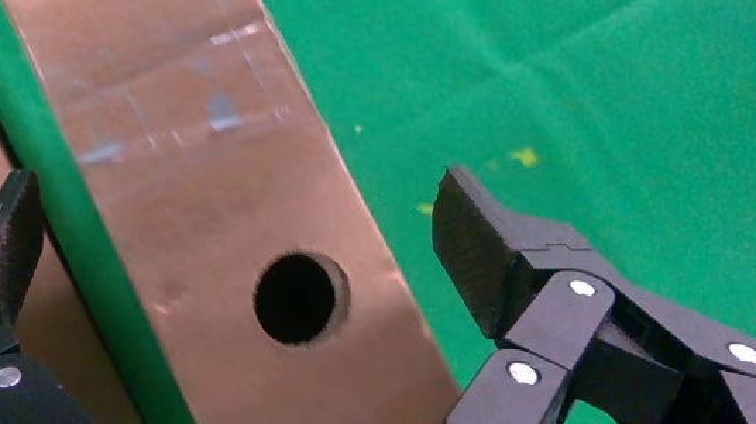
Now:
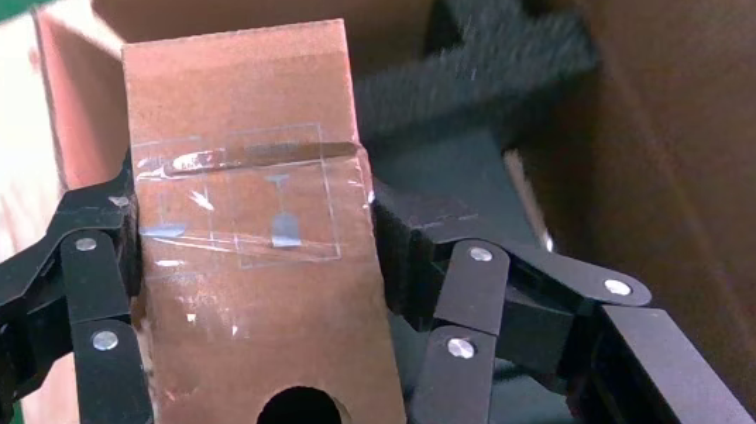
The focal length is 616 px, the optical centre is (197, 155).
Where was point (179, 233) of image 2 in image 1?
moved
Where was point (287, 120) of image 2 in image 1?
moved
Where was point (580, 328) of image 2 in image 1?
on the gripper
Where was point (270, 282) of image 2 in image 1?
moved
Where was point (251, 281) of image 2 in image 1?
moved
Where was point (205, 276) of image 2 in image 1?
moved
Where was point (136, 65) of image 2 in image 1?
moved
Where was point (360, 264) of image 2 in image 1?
moved
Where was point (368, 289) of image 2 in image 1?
moved
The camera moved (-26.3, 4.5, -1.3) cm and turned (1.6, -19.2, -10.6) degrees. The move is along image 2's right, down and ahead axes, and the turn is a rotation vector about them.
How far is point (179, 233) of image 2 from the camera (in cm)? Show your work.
Match in image 1: it moved, so can't triangulate
Depth ≈ 14.2 cm
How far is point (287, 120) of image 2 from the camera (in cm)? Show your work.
Match in image 1: it moved, so can't triangulate
Depth ≈ 14.5 cm
